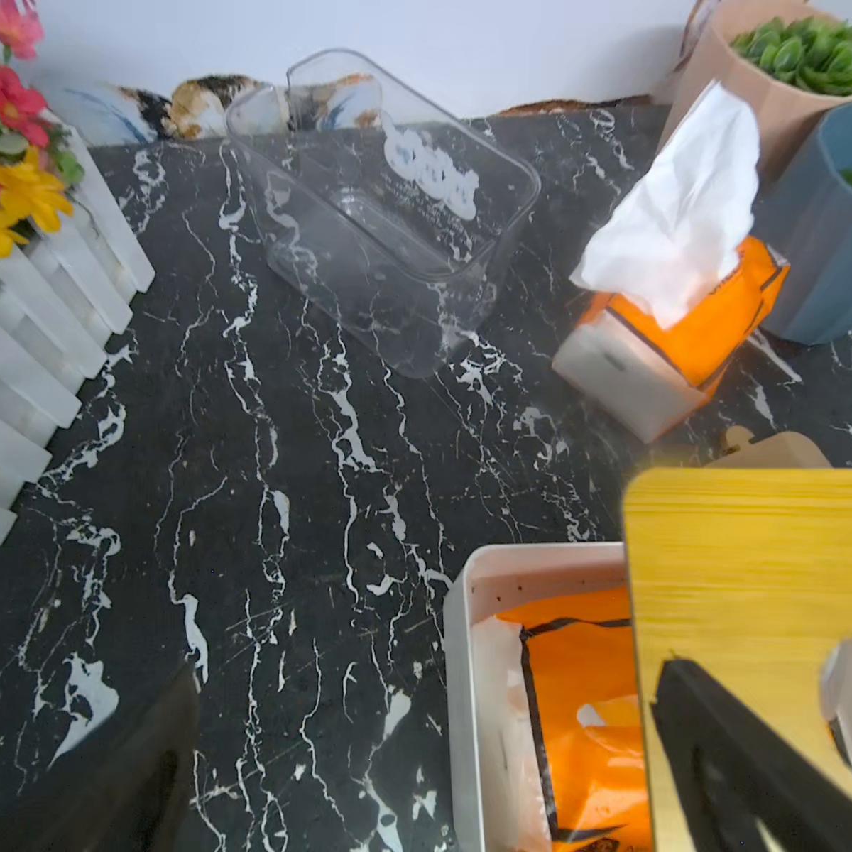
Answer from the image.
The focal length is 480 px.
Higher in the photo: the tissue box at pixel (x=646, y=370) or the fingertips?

The tissue box at pixel (x=646, y=370) is higher in the photo.

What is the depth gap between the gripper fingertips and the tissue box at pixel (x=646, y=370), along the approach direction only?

22.3 cm along the approach axis.

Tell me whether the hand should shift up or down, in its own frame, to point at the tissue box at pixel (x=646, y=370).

You'd move down.

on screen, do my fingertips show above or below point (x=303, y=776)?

In the photo, the fingertips are above point (x=303, y=776).

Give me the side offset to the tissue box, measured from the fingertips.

That's 13.6 cm right.

